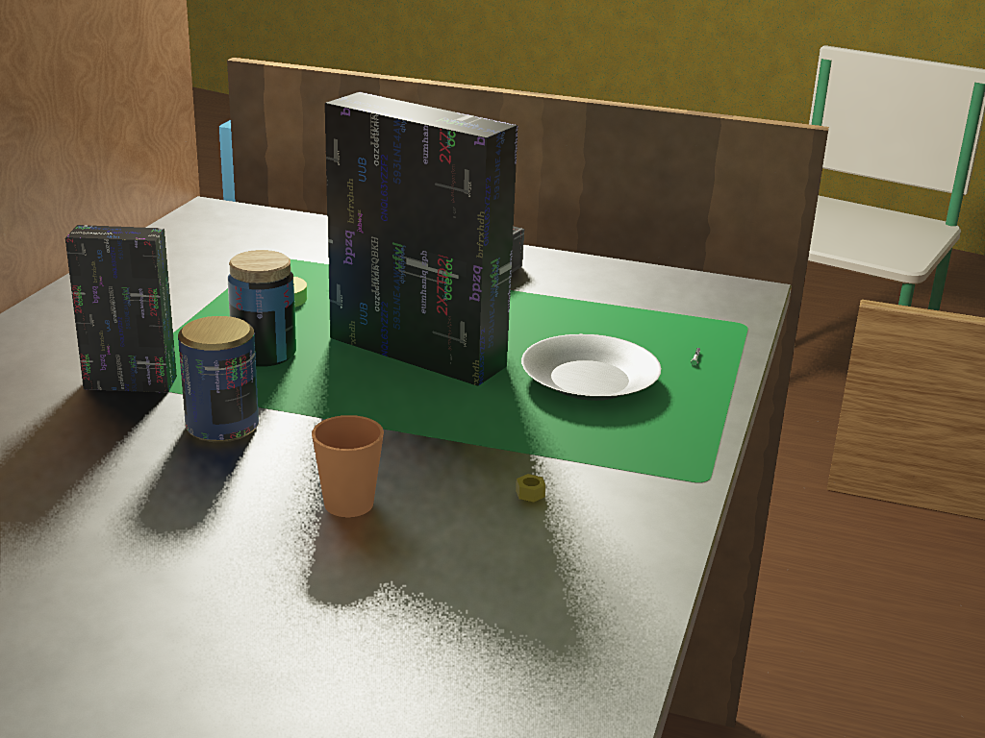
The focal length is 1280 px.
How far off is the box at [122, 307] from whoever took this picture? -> Somewhere near 1.33 m.
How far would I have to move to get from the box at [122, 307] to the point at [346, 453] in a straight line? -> roughly 0.35 m
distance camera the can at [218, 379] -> Around 1.25 m.
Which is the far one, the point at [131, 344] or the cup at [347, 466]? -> I'd go with the point at [131, 344].
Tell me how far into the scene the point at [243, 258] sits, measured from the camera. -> Somewhere near 1.42 m.
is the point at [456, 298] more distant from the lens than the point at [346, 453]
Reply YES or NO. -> YES
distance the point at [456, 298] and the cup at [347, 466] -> It's about 0.31 m.
